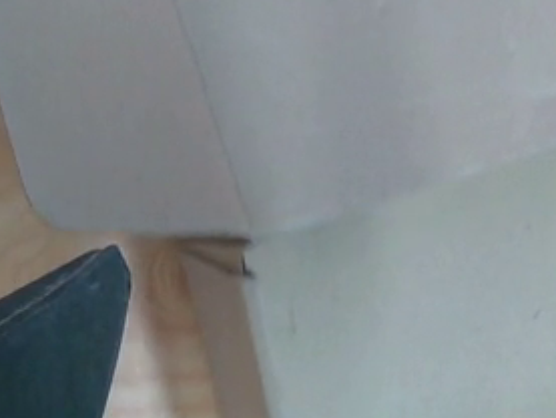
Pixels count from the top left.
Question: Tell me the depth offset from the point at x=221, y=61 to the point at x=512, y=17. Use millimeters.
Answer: About 40 mm.

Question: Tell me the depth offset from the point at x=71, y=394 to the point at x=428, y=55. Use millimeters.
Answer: About 114 mm.

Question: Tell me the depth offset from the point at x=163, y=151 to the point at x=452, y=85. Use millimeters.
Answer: About 39 mm.

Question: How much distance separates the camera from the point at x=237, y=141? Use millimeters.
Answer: It's roughly 211 mm from the lens.

